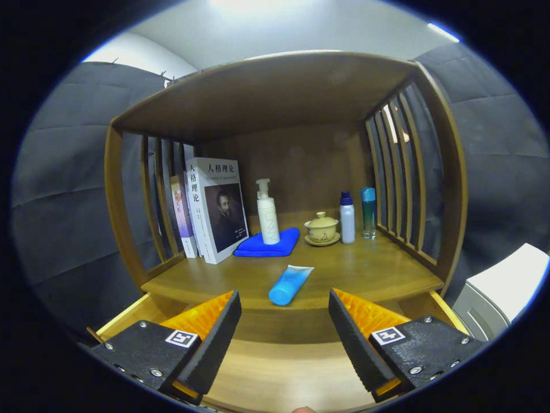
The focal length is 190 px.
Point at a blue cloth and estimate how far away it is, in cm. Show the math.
Pixel: (252, 248)
Edge pixels: (235, 250), (296, 240)
Apparent size = √((296 − 235)² + (250 − 240)²) = 62 px
Actual size ≈ 15.2 cm
Distance from the camera = focal length × actual size / apparent size = 190 × 15.2 / 62 = 46.6 cm
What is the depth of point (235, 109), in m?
0.332
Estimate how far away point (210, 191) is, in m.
0.402
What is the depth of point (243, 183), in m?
0.562
